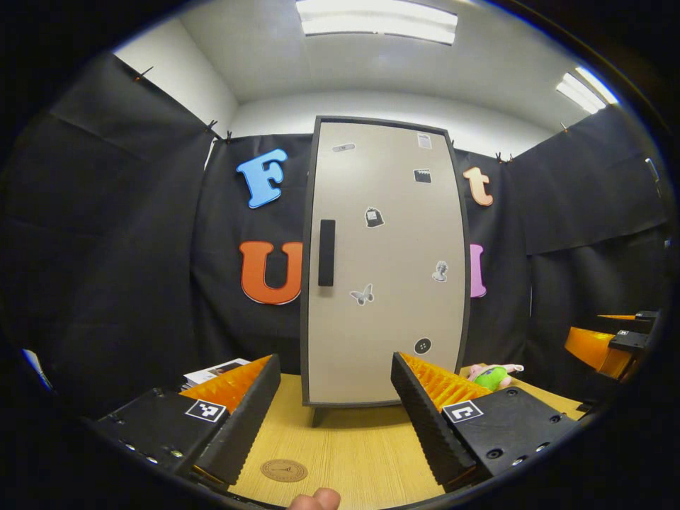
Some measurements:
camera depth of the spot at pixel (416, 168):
50.7 cm.
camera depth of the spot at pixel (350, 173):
49.8 cm.
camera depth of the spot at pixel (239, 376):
10.9 cm.
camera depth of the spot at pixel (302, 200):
100.5 cm.
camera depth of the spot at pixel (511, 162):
100.7 cm.
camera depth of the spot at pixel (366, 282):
46.5 cm.
